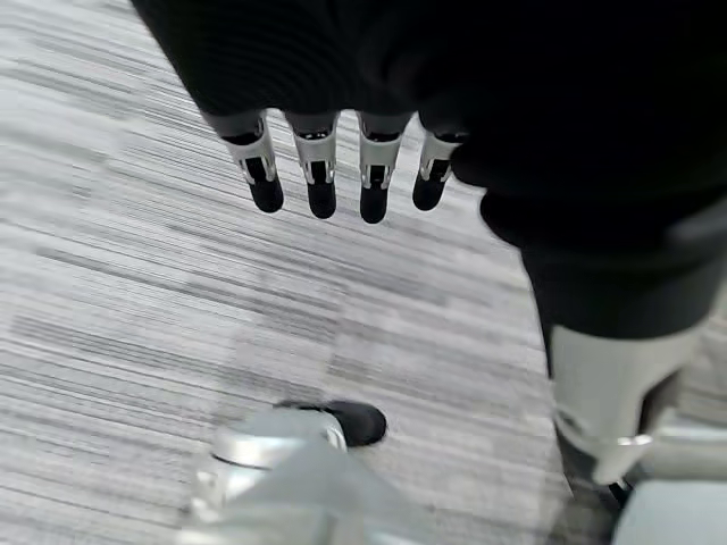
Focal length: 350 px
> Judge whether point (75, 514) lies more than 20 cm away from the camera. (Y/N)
Y
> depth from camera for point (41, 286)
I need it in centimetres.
55.7 cm
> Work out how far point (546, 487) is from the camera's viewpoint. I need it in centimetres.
61.6 cm
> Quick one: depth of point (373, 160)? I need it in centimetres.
13.5 cm
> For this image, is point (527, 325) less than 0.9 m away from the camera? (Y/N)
Y
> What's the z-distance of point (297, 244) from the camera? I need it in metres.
0.658 m
